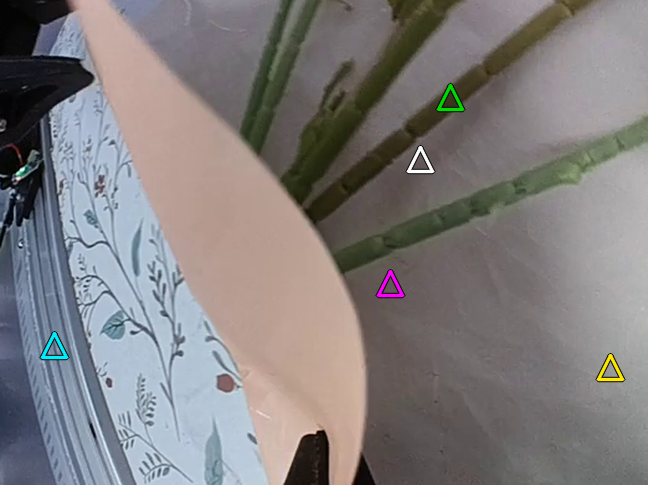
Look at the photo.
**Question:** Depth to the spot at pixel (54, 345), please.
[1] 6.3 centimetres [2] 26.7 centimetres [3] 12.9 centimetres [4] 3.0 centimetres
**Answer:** [2]

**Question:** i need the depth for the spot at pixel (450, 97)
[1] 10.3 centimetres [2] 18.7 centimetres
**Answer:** [1]

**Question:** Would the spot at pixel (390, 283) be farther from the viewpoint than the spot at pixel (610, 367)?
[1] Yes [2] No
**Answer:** [1]

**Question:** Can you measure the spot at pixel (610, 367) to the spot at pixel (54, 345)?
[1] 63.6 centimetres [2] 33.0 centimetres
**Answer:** [2]

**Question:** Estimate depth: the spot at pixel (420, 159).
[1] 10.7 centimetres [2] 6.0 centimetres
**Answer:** [1]

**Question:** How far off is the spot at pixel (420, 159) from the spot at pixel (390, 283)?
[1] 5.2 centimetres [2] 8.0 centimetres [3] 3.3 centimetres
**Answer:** [3]

